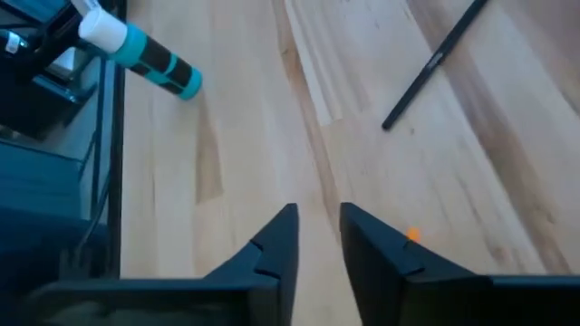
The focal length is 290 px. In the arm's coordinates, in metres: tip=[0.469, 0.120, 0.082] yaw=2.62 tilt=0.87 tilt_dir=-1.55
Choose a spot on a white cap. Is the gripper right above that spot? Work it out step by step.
White cap: at (101, 28)
Where the gripper would land: (384, 234)
Offset right in the picture ≈ -0.165 m
Offset up in the picture ≈ 0.149 m
Picture right, in the arm's axes = (cos(yaw), sin(yaw)) = (cos(2.62), sin(2.62)) = (-0.867, 0.498)
Picture up, in the arm's axes = (-sin(yaw), cos(yaw)) = (-0.498, -0.867)
Move = offset right × picture right + offset up × picture up = -0.165 × (-0.867, 0.498) + 0.149 × (-0.498, -0.867) = (0.069, -0.211) m
Target = tip + move = (0.469, 0.120) + (0.069, -0.211) = (0.538, -0.091) m
Distance to move = √(0.069² + (-0.211)²) = 0.222 m
Lined up (within 0.02 m)? 0.222 ≥ 0.02, so no
